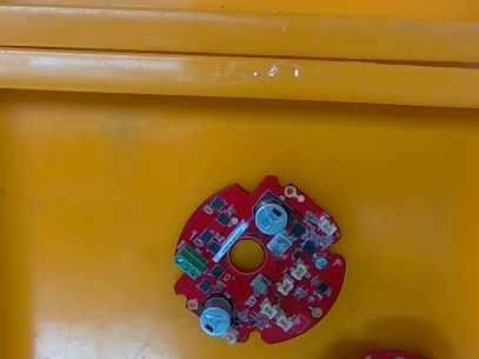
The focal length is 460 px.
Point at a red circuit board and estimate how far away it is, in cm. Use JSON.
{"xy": [297, 277], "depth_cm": 24.5}
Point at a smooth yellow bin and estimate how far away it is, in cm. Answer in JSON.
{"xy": [105, 37], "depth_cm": 17.1}
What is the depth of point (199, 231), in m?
0.25
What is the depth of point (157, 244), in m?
0.26
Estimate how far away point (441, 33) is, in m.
0.17
